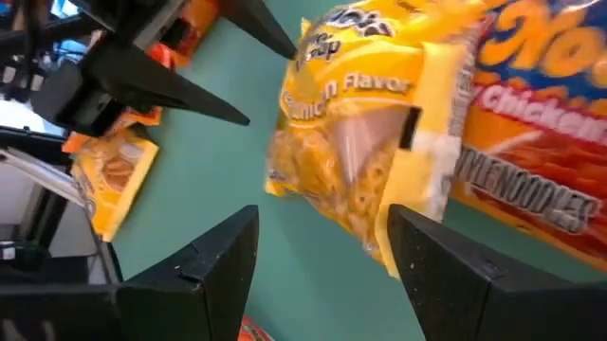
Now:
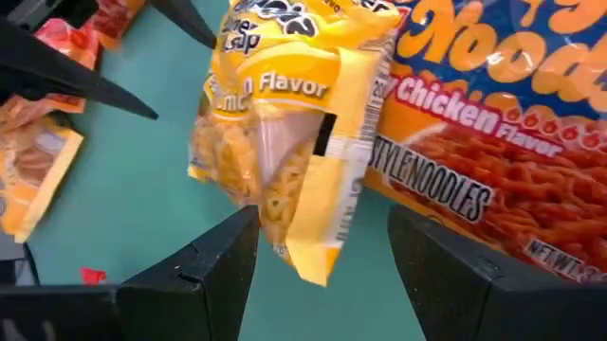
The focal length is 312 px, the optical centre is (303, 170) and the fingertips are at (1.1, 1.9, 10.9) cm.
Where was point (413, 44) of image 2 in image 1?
[500, 51]
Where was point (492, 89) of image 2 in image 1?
[597, 95]
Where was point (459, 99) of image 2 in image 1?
[557, 107]
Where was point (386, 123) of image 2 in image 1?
[470, 132]
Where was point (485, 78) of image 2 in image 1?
[587, 84]
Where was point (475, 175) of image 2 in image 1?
[577, 185]
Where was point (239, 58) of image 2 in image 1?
[320, 65]
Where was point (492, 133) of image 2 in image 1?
[598, 141]
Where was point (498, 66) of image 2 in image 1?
[604, 71]
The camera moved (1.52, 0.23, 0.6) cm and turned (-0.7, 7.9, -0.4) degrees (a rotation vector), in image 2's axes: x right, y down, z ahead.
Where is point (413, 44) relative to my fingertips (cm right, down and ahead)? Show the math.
Same point in image 1: (500, 51)
Lens distortion: small
Without the rotation = (500, 51) rotated by (0.7, -7.9, 0.4) degrees = (446, 57)
Disparity in x = 446 - 413 = 33 px
Pixels from centre = 446 - 303 = 143 px
Depth = (focal length × move right - pixels from centre × move ahead) / disparity = (312 × 1.52 - 143 × 0.6) / 33 = (474.24 - 85.8) / 33 = 388.44 / 33 = 11.8 cm
Right of the camera = (x - centre x) × depth / focal length = (413 - 303) × 11.8 / 312 = 4.2 cm
Down from the camera = (y - centre y) × depth / focal length = (44 - 170) × 11.8 / 312 = -4.8 cm
Offset = (right, down, depth) - fingertips = (4.2, -4.8, 11.8) - (1.1, 1.9, 10.9) = (3.1, -6.7, 0.9) cm
Between the fingers? no
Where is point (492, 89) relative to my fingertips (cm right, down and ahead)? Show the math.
Same point in image 1: (597, 95)
Lens distortion: small
Without the rotation = (597, 95) rotated by (0.7, -7.9, 0.4) degrees = (526, 101)
Disparity in x = 526 - 492 = 34 px
Pixels from centre = 526 - 303 = 223 px
Depth = (focal length × move right - pixels from centre × move ahead) / disparity = (312 × 1.52 - 223 × 0.6) / 34 = (474.24 - 133.8) / 34 = 340.44 / 34 = 10.0 cm
Right of the camera = (x - centre x) × depth / focal length = (492 - 303) × 10.0 / 312 = 6.1 cm
Down from the camera = (y - centre y) × depth / focal length = (89 - 170) × 10.0 / 312 = -2.6 cm
Offset = (right, down, depth) - fingertips = (6.1, -2.6, 10.0) - (1.1, 1.9, 10.9) = (5.0, -4.5, -0.9) cm
Between the fingers? no
